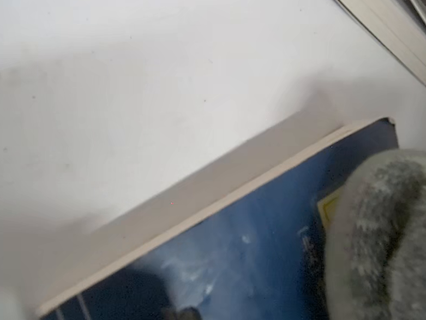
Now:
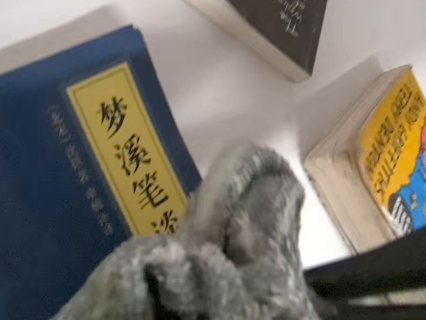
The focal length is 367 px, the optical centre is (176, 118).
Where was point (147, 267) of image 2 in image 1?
moved
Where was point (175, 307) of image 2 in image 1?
moved
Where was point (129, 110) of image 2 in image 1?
hidden
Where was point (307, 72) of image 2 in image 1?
out of view
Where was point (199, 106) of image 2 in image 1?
hidden
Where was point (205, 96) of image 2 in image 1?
out of view
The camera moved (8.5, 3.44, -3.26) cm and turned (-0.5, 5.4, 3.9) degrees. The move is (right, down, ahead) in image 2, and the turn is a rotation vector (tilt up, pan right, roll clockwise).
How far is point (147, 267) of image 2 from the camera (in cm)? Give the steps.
In image 1: it moved, so can't triangulate
Depth ≈ 8.5 cm
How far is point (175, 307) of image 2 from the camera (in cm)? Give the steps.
In image 1: it moved, so can't triangulate
Depth ≈ 8.5 cm
